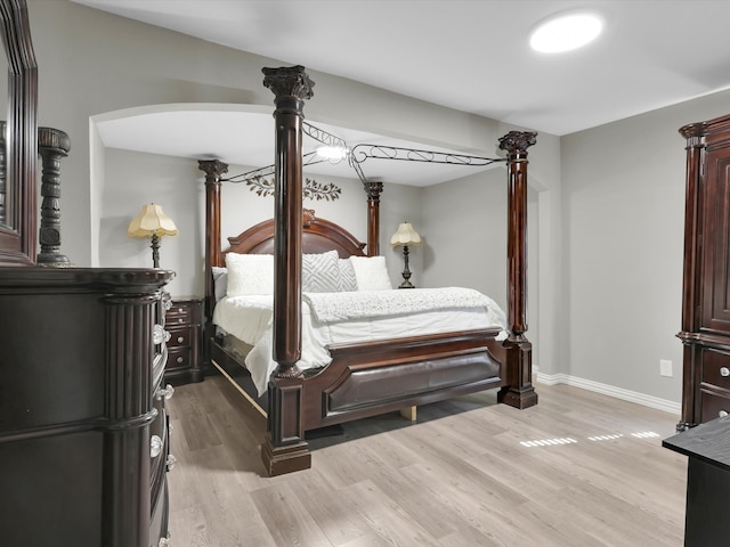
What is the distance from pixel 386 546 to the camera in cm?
165

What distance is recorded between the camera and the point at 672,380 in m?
3.15

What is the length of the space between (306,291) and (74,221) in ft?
7.69

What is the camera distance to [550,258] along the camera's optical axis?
3873 millimetres

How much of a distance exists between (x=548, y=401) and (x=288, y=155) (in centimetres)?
285

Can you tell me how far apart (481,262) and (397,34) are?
314cm

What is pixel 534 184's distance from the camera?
152 inches

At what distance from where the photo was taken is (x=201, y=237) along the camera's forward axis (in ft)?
14.1

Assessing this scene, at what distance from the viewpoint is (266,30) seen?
2086 mm

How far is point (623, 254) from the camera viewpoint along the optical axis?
3.45m

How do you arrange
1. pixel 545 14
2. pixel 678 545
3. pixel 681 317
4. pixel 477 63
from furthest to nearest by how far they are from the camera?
pixel 681 317, pixel 477 63, pixel 545 14, pixel 678 545

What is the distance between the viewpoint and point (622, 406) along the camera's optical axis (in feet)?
10.8

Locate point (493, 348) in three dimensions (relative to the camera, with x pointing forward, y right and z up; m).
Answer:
(3.26, 1.03, -0.60)

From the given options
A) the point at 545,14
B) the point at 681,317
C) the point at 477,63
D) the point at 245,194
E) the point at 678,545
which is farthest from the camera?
the point at 245,194

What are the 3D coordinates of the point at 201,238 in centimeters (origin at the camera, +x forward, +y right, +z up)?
(428, -172, 37)

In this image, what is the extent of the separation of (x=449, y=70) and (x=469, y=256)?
2768 mm

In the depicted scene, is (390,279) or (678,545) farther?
(390,279)

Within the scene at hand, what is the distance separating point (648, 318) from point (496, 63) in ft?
7.78

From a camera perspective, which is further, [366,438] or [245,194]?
[245,194]

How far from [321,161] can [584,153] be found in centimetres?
245

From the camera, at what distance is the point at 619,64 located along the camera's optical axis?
2.47 meters

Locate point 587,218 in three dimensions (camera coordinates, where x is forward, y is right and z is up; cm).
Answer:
(371, 203, 50)
